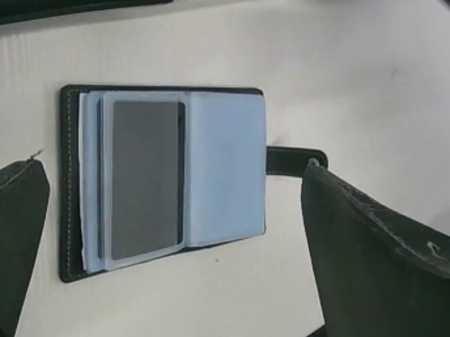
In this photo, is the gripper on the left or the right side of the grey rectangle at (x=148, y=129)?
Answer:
right
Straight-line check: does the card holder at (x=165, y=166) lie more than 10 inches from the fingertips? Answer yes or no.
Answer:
no
